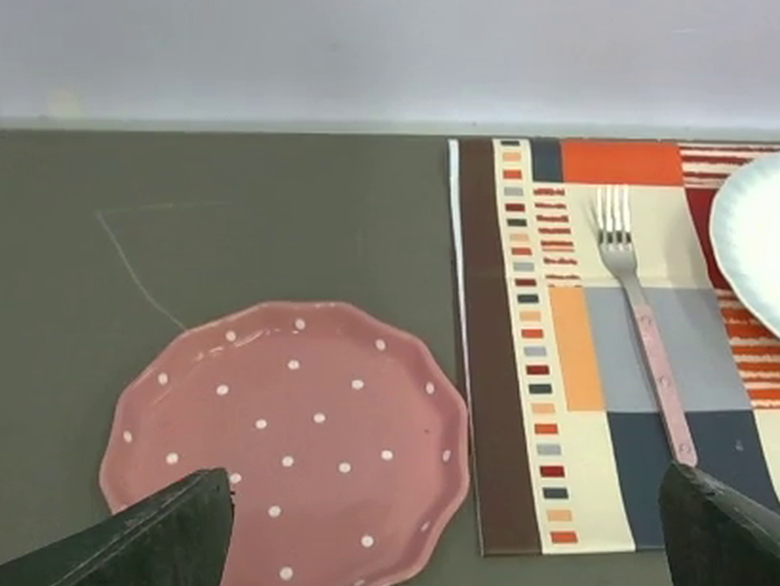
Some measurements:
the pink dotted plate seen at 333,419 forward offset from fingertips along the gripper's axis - 18.2cm.
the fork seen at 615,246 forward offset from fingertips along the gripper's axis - 33.3cm.
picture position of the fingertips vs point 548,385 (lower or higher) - Lower.
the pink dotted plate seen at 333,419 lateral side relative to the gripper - Left.
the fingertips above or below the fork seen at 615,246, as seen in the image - Below.
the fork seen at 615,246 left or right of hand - Right.
